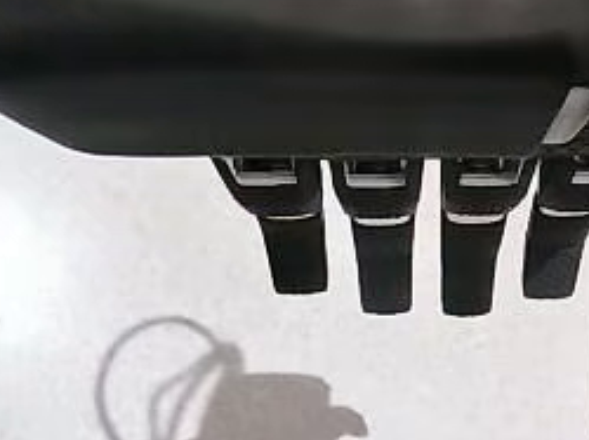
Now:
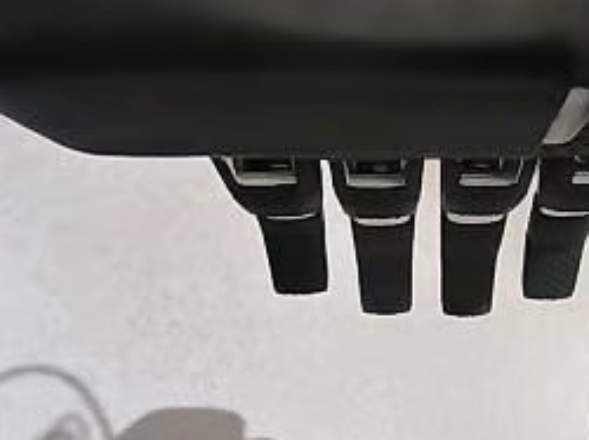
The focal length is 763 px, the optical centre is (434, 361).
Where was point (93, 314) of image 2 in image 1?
[189, 263]
